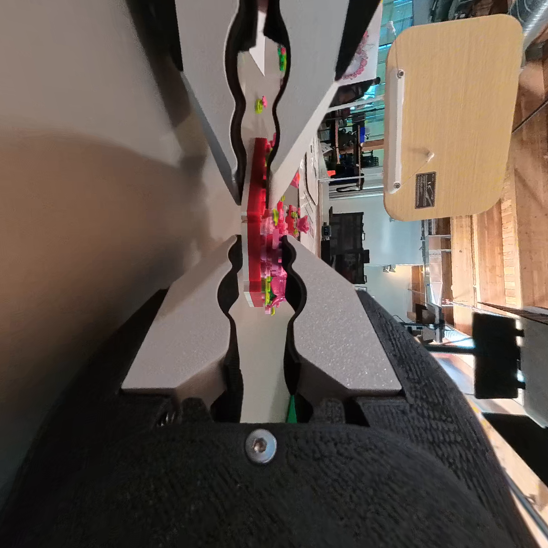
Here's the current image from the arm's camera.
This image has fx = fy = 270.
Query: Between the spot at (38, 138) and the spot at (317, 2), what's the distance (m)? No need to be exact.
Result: About 0.10 meters
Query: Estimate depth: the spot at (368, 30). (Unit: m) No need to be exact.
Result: About 0.50 meters
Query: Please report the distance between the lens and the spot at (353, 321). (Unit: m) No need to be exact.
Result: About 0.08 meters
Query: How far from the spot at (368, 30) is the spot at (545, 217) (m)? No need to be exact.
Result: About 4.77 meters
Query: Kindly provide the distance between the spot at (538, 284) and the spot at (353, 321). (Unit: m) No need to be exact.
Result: About 5.11 meters
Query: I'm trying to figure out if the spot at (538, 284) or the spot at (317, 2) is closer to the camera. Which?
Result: The spot at (317, 2)
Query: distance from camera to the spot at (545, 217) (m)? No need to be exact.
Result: About 3.74 meters
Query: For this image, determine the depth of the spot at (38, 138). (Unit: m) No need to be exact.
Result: About 0.07 meters
